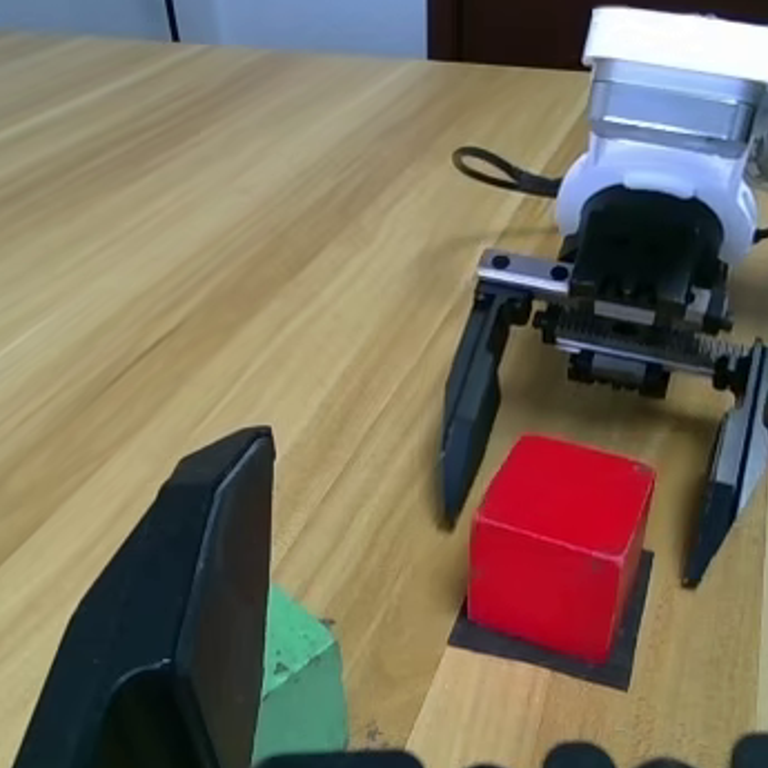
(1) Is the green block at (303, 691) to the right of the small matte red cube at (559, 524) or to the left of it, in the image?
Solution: left
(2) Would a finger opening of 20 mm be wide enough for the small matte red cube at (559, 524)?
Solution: no
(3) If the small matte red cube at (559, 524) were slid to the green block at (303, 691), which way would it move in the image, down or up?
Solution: down
